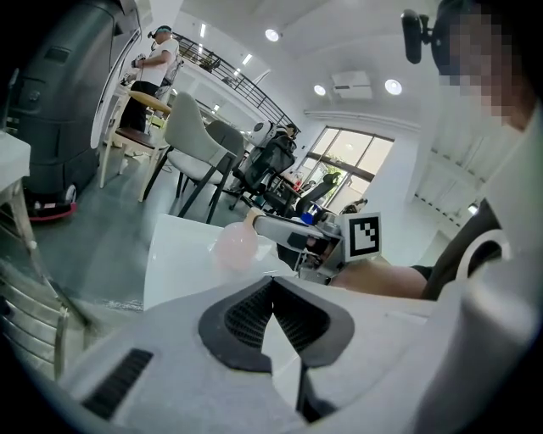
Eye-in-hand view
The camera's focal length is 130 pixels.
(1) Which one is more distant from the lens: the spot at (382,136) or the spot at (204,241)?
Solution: The spot at (382,136) is further.
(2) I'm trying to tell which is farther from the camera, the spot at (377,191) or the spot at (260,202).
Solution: It's the spot at (377,191).
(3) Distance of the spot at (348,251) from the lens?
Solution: 6.1 inches or so.
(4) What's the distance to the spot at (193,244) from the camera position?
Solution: About 7.8 inches from the camera.
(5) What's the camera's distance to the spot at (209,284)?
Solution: Roughly 6.4 inches.
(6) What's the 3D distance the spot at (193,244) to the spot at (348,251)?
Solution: Best guess: 9.6 inches.
